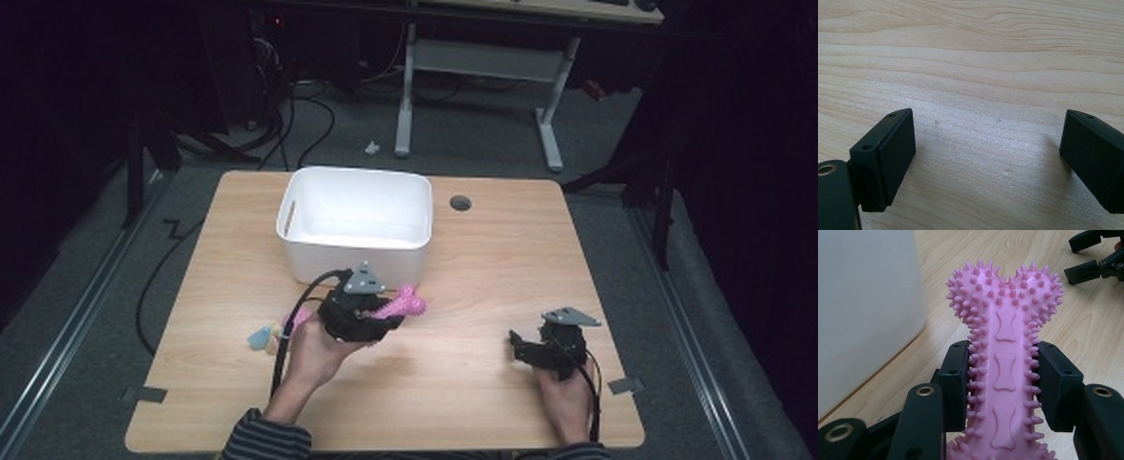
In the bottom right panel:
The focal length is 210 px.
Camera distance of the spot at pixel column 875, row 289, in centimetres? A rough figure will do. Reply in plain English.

In camera coordinates, the spot at pixel column 875, row 289 has a depth of 13 centimetres.

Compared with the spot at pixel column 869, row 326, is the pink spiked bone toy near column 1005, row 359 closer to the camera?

yes

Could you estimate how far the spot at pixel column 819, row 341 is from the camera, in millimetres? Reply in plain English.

The range from the camera to the spot at pixel column 819, row 341 is 124 millimetres.

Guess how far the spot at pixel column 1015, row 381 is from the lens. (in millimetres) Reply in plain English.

Along the camera's viewing axis, the spot at pixel column 1015, row 381 is 76 millimetres out.

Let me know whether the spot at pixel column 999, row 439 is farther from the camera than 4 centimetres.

yes

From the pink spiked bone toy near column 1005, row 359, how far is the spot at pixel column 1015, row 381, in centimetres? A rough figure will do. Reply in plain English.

As the crow flies, the pink spiked bone toy near column 1005, row 359 to the spot at pixel column 1015, row 381 is 1 centimetre.

